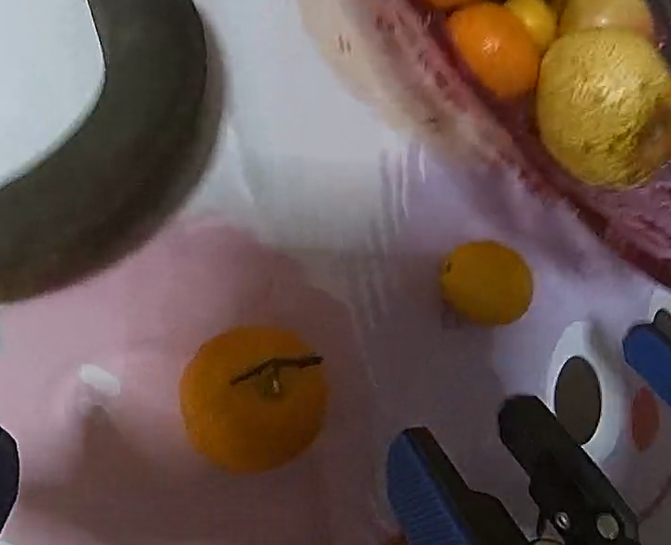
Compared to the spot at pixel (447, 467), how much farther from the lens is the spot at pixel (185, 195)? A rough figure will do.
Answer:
3in
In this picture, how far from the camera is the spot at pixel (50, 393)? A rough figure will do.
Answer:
5in
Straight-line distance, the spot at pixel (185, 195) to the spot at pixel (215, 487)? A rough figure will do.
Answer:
4in
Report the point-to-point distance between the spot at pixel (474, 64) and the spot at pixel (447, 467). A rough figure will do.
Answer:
7in
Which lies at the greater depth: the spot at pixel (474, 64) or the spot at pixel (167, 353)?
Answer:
the spot at pixel (474, 64)
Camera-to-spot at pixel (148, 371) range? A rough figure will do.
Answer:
6in
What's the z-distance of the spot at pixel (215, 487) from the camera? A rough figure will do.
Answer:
6in
